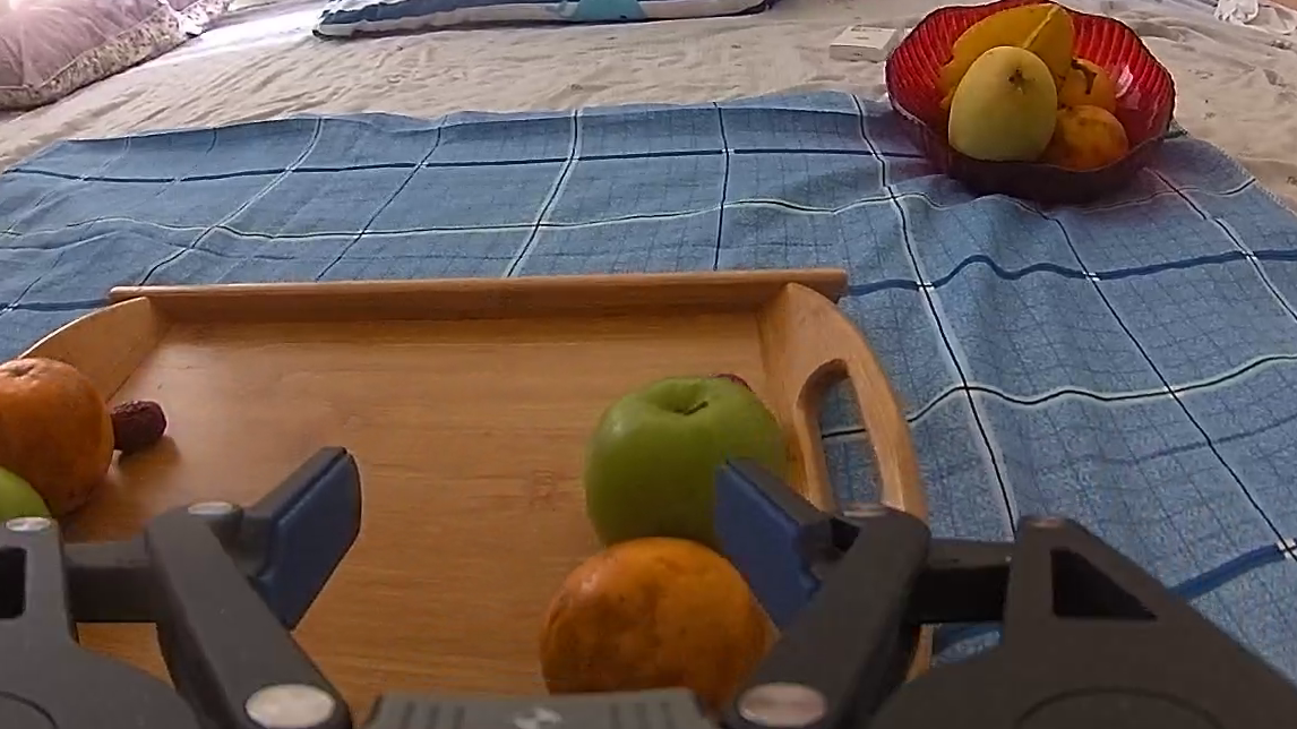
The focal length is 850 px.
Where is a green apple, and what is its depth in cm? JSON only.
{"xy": [660, 447], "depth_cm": 21.5}
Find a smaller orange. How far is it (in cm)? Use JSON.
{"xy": [1088, 135], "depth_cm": 44.6}
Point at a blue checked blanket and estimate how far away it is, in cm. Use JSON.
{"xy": [1162, 365], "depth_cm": 28.9}
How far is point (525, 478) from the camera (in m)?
0.284
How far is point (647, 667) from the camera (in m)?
0.163
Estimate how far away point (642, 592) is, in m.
0.173
